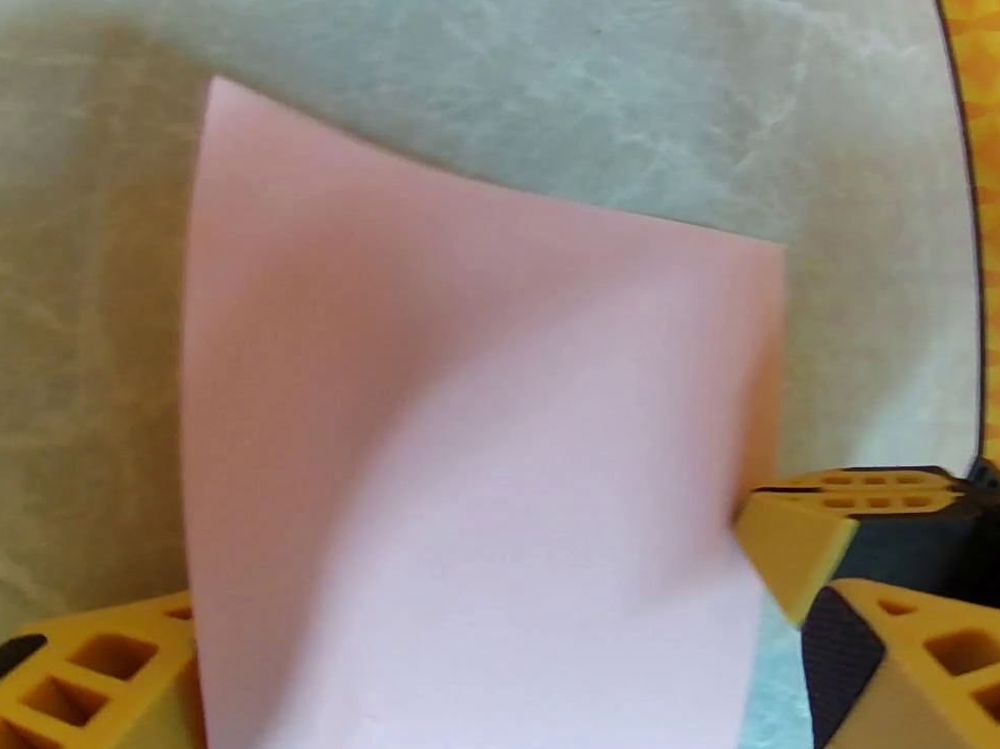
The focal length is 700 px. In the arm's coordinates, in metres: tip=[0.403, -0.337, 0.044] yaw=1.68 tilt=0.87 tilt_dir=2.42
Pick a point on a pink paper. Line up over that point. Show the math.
Pink paper: pixel (480, 419)
Going straight down, the gripper lands at: (387, 551)
Error right in the picture ~ 0.021 m
Error up in the picture ~ 0.022 m
Picture right, in the arm's axes = (cos(yaw), sin(yaw)) = (cos(1.68), sin(1.68)) = (-0.109, 0.994)
Picture up, in the arm's axes = (-sin(yaw), cos(yaw)) = (-0.994, -0.109)
Move = error right * picture right + error up * picture up = 0.021 * (-0.109, 0.994) + 0.022 * (-0.994, -0.109) = (-0.024, 0.018) m
Target = tip + move = (0.403, -0.337) + (-0.024, 0.018) = (0.379, -0.319) m
Length of the move = sqrt((-0.024)**2 + 0.018**2) = 0.030 m
Lined up before moving (within 0.02 m)? 0.030 >= 0.02, so no
